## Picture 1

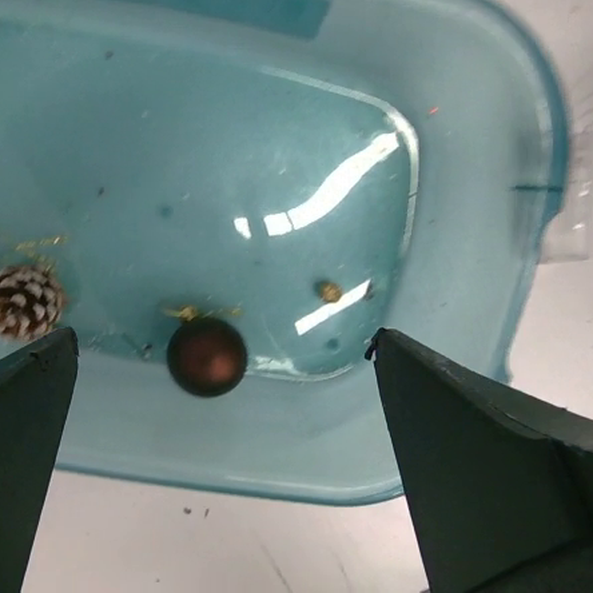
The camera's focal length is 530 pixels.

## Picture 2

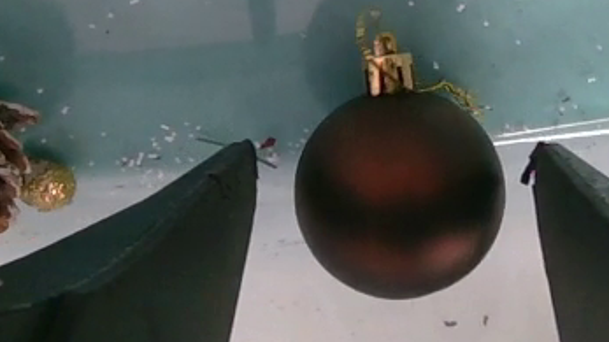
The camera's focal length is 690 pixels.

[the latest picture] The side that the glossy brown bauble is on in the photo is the right.
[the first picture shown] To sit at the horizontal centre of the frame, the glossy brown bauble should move right.
